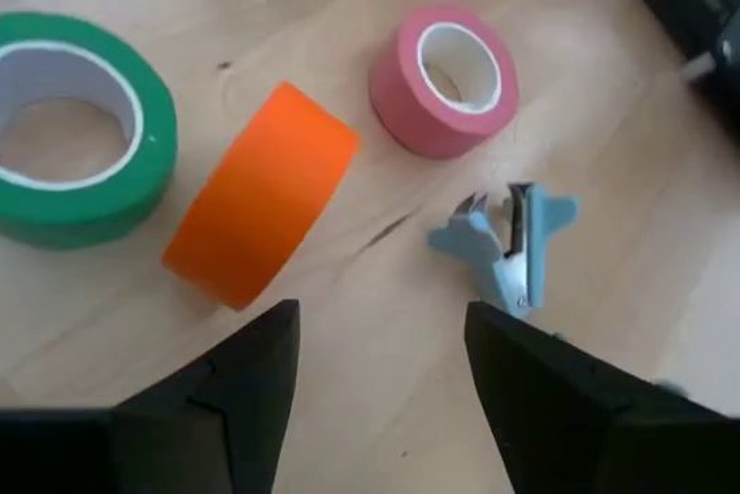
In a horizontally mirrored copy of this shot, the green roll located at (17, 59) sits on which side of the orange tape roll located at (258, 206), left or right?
right
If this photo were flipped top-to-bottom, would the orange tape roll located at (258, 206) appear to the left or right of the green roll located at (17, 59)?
right
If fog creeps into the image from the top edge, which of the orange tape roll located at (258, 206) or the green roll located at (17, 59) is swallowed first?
the green roll
